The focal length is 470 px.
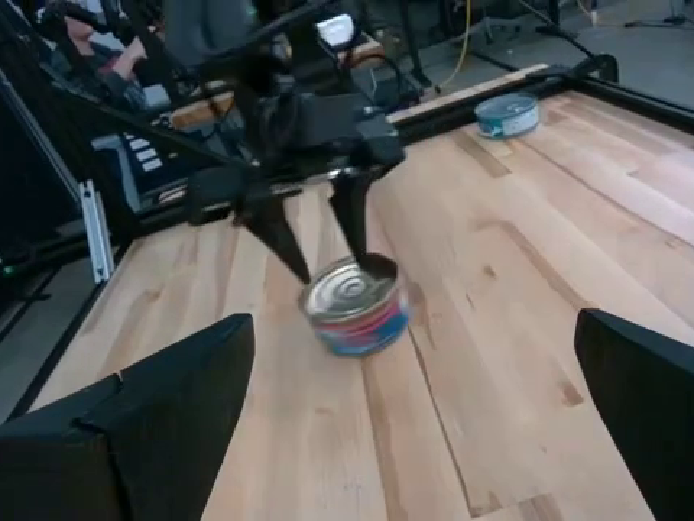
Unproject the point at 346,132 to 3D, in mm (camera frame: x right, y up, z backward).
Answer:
(0, 93, -346)

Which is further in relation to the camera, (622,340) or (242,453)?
(242,453)

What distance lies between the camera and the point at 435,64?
14.364 ft

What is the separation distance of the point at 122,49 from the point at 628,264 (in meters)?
2.012

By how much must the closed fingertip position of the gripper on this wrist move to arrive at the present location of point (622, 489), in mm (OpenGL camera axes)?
(121, -99, -121)

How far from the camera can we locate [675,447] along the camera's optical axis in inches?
2.91

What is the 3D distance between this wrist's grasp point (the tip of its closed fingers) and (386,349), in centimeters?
26.9

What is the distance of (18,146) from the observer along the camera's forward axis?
348.4 centimetres

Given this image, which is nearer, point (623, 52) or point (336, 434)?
point (336, 434)

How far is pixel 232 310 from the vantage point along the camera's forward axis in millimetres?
495

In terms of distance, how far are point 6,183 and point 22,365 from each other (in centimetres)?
154.6

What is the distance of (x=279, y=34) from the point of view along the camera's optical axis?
34.6 centimetres

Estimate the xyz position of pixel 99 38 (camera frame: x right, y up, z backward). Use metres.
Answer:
(-0.925, 0.832, -1.828)

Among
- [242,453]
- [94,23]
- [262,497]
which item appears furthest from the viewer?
[94,23]

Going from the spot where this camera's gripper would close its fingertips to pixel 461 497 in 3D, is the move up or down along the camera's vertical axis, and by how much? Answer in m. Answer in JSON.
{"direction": "down", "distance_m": 0.112}

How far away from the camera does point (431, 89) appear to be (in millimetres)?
3543

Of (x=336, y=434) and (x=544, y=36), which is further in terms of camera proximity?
(x=544, y=36)

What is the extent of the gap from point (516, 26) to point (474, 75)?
1605 mm

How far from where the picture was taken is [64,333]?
22.58 inches

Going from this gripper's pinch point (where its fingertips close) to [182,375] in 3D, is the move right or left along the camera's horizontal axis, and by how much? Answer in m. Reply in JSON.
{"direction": "left", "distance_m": 0.045}

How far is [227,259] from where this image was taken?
1.959 ft

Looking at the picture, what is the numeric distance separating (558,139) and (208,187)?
44.3 cm

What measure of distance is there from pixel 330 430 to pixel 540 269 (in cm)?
21.4

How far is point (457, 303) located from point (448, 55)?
15.293 feet

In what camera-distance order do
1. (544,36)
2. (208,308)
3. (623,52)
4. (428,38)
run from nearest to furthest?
(208,308)
(623,52)
(544,36)
(428,38)

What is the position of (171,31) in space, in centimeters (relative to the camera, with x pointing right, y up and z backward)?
(-11.4, 14.9, -31.5)

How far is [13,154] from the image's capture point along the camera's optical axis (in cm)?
342.3
